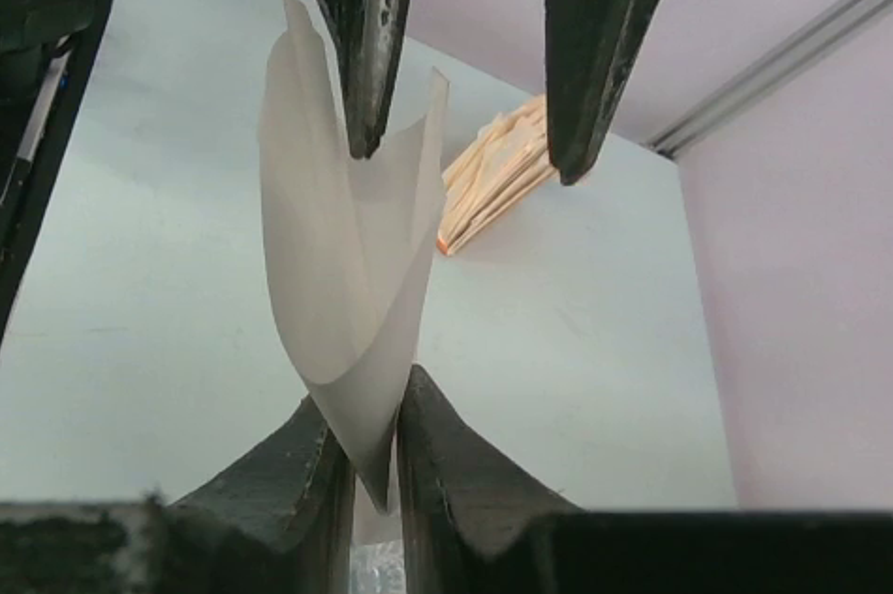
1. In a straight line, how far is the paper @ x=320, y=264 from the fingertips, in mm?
38 mm.
